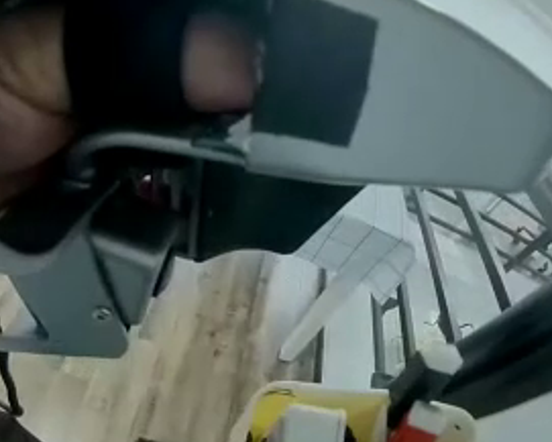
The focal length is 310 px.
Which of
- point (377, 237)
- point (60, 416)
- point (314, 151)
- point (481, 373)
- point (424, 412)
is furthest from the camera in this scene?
point (60, 416)

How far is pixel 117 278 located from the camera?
99 millimetres

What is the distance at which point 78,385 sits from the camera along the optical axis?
0.82m

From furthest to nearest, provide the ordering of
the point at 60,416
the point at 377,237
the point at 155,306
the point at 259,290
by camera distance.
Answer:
1. the point at 259,290
2. the point at 155,306
3. the point at 60,416
4. the point at 377,237

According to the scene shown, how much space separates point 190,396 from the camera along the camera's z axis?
89.9 centimetres

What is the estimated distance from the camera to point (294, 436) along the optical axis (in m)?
0.07

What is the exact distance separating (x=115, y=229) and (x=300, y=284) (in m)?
1.35

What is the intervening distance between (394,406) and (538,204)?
0.67m

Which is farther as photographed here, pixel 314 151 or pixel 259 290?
pixel 259 290

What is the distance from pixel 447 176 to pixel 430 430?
0.284 ft

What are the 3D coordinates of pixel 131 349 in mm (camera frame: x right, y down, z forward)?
(-514, 421, 960)

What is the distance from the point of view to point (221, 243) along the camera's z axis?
0.12 metres

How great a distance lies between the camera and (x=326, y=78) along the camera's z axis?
0.06m

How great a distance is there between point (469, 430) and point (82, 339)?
6.17 inches

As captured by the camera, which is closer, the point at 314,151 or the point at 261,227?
the point at 314,151

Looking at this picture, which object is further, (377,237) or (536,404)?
(377,237)

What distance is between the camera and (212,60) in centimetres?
6.2

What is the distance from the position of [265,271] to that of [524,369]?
52.14 inches

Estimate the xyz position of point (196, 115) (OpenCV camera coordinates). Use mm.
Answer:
(-18, -24, 71)

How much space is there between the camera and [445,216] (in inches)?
73.99

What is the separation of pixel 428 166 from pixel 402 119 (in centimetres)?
1.4

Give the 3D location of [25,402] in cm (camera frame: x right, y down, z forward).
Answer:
(-82.7, 51.8, 73.1)

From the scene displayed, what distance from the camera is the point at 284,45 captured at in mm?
56
